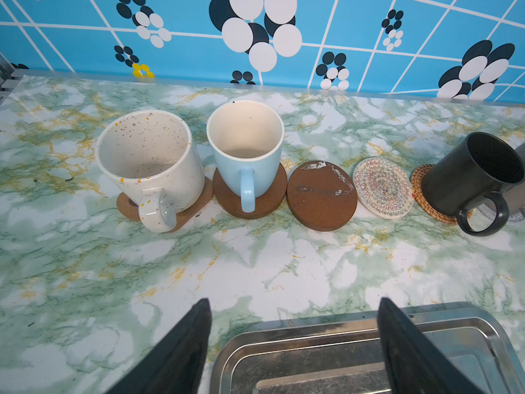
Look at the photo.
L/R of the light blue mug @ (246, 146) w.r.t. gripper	Left
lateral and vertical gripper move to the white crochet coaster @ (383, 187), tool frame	5.9 inches right / 3.1 inches down
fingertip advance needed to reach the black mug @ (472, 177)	7.7 inches
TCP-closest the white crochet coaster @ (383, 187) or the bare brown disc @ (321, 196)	The bare brown disc
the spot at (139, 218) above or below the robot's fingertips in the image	Above
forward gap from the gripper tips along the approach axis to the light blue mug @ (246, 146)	9.3 inches
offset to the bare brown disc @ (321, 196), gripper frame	1.8 inches right / 3.0 inches down / 8.9 inches forward
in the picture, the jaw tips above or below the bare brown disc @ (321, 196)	Below
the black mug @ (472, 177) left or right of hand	Right
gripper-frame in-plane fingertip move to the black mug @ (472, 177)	9.3 inches right / 1.4 inches down
